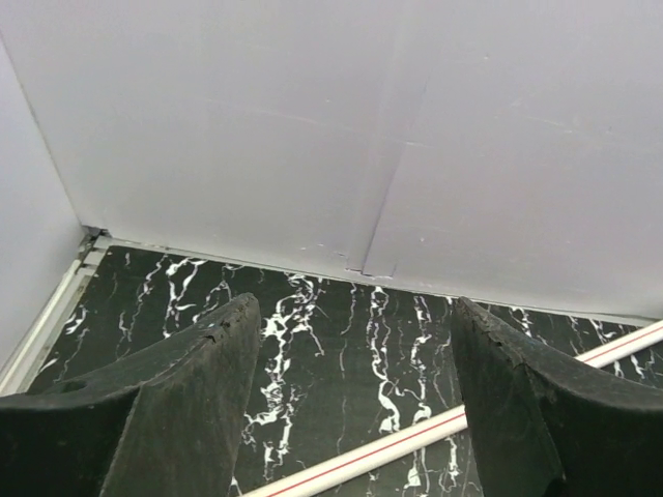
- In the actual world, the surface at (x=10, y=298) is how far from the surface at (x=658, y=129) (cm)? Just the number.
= 73.8
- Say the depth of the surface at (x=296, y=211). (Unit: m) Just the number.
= 0.573
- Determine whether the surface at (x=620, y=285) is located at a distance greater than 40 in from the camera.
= No.
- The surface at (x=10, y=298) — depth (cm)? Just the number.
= 53.3
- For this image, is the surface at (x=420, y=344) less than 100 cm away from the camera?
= Yes.
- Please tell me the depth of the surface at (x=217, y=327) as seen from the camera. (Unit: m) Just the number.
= 0.111
